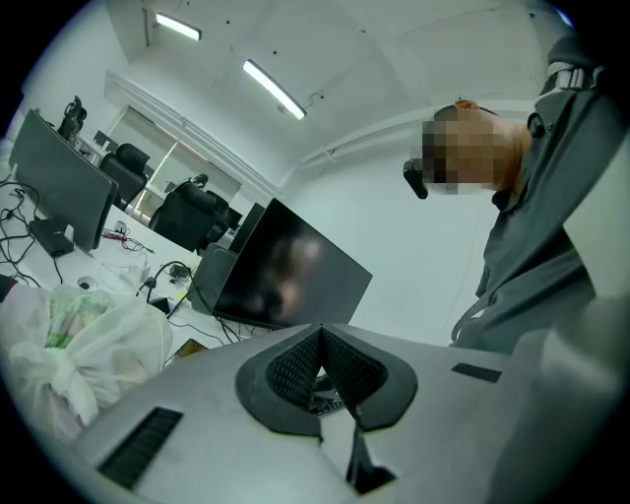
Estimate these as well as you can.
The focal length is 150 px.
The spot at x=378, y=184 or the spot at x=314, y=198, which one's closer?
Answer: The spot at x=378, y=184 is closer.
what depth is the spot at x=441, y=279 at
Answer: Approximately 2.6 feet.
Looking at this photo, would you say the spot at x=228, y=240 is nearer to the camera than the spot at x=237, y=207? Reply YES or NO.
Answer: YES
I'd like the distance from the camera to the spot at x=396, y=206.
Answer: The camera is 4.3 feet from the spot at x=396, y=206.
